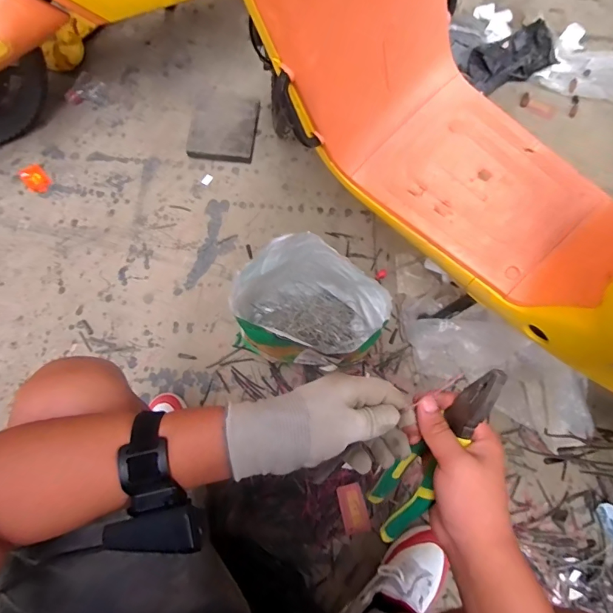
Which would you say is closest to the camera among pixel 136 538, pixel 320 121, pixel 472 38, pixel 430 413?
pixel 136 538

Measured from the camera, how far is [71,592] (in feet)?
1.143

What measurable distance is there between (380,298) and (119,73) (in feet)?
3.179

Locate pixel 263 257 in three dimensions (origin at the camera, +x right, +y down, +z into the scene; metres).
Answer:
(-0.073, -0.085, 0.696)

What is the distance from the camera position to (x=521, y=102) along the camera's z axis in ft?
3.577

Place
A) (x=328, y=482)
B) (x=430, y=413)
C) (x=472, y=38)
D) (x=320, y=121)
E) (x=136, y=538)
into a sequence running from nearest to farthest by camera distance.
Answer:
(x=136, y=538) → (x=430, y=413) → (x=320, y=121) → (x=328, y=482) → (x=472, y=38)

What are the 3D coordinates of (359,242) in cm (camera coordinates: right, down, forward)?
(12.6, -15.2, 96.3)

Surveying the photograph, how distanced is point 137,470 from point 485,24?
1389 mm

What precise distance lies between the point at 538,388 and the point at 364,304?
1.375 feet

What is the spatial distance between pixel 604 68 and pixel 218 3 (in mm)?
1101

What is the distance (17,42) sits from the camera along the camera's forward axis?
818mm

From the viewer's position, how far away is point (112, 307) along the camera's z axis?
92.0 cm

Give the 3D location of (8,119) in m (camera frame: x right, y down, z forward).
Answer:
(-0.736, -0.463, 1.003)

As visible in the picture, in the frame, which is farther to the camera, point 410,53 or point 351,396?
point 410,53

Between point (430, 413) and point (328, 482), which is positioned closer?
point (430, 413)

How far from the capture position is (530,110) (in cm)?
109.4

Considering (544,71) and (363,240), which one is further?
(544,71)

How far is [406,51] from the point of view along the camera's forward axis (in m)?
0.641

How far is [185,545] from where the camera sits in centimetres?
29.5

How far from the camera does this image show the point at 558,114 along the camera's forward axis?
43.09 inches

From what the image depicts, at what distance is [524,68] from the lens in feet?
3.585

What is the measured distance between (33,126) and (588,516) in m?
1.522

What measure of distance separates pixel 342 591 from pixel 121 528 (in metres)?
0.611
